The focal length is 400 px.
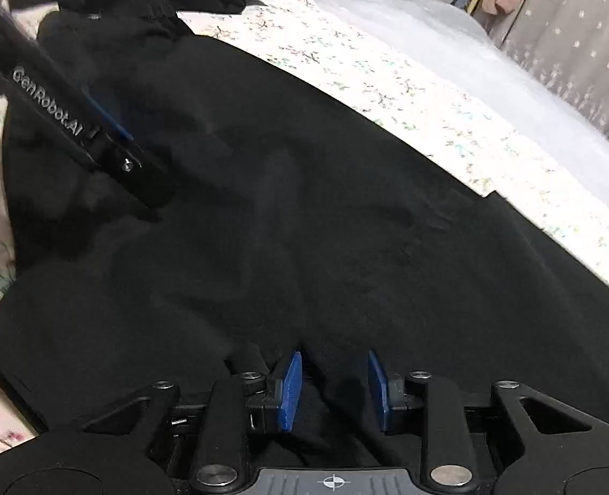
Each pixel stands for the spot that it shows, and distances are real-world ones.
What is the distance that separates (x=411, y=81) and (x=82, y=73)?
15.22 inches

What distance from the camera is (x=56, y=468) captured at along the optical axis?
0.051m

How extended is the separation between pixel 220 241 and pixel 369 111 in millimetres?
247

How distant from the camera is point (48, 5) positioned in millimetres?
376

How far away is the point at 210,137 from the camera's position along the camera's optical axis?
228 mm

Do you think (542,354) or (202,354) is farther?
(542,354)

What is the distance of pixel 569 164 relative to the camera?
1.728 feet

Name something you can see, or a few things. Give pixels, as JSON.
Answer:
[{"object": "pants", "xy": [335, 224]}]

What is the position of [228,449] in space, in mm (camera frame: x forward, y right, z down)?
(64, -14, 35)

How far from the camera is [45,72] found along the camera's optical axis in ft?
0.340

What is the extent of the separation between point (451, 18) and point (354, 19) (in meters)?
0.671

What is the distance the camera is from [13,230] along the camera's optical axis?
6.41 inches

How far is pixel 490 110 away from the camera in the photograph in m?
0.514

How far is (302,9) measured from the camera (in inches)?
23.41

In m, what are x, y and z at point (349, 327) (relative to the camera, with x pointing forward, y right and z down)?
(0.155, 0.017, 0.031)

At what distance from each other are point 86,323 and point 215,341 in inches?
1.92

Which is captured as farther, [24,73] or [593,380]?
[593,380]

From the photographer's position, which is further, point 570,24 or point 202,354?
point 570,24
